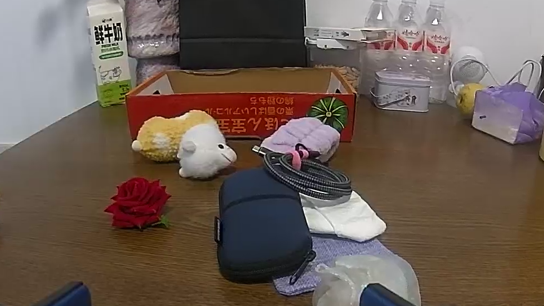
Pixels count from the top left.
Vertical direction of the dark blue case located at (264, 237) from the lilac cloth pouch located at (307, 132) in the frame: down
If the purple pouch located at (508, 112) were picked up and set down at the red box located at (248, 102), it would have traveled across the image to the left.
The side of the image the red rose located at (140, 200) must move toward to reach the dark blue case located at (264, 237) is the right.
